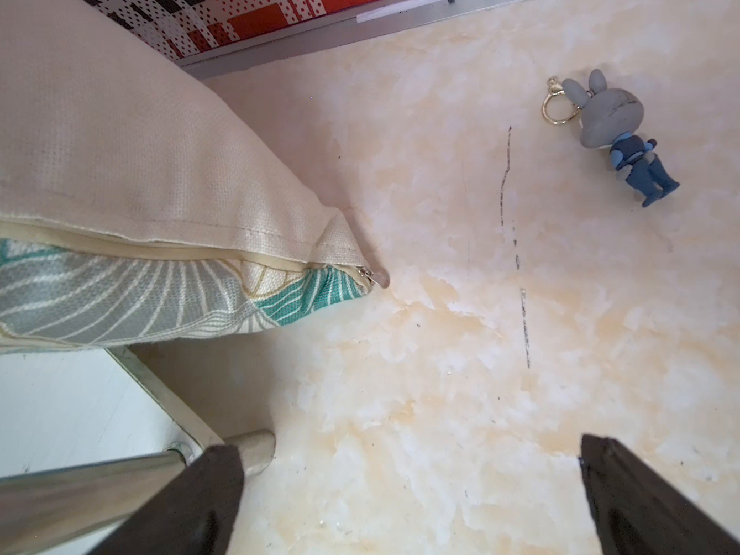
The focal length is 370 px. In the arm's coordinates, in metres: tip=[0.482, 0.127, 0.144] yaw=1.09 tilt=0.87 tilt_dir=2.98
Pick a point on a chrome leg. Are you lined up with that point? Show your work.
Chrome leg: pixel (46, 486)
Going straight down, the gripper lands at: (490, 438)
Offset right in the picture ≈ -0.156 m
Offset up in the picture ≈ -0.015 m
Picture right, in the arm's axes = (cos(yaw), sin(yaw)) = (cos(1.09), sin(1.09)) = (0.462, 0.887)
Picture up, in the arm's axes = (-sin(yaw), cos(yaw)) = (-0.887, 0.462)
Move = offset right × picture right + offset up × picture up = -0.156 × (0.462, 0.887) + (-0.015) × (-0.887, 0.462) = (-0.059, -0.145) m
Goal = tip + move = (0.482, 0.127) + (-0.059, -0.145) = (0.423, -0.018) m
Length of the move = √((-0.059)² + (-0.145)²) = 0.157 m
Lined up (within 0.02 m)? 0.157 ≥ 0.02, so no
